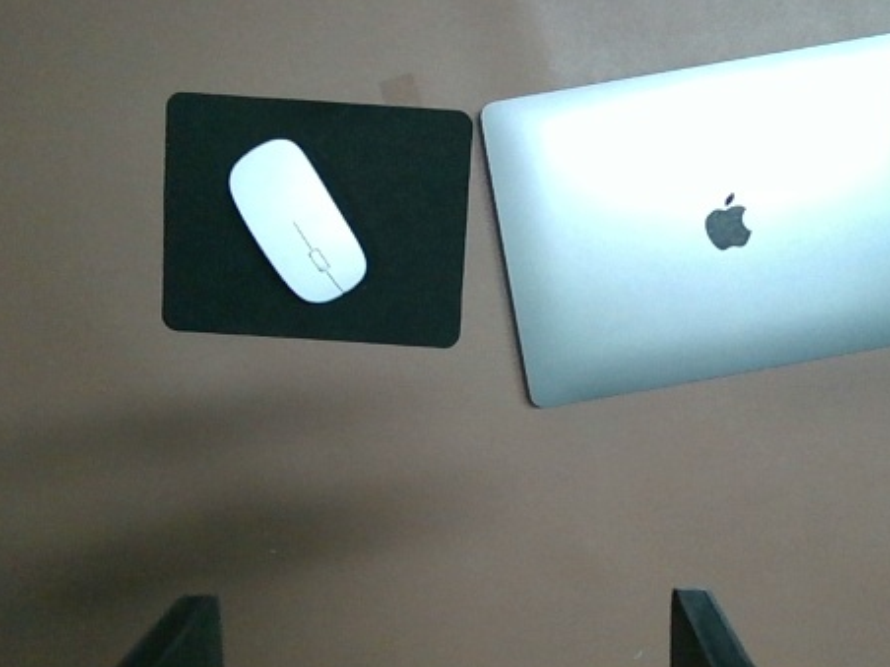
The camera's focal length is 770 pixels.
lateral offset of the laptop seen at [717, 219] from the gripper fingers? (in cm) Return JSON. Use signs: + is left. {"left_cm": -15.9}
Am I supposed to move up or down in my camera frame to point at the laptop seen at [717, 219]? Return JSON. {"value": "up"}
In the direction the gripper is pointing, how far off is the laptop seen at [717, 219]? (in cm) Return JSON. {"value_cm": 36.5}
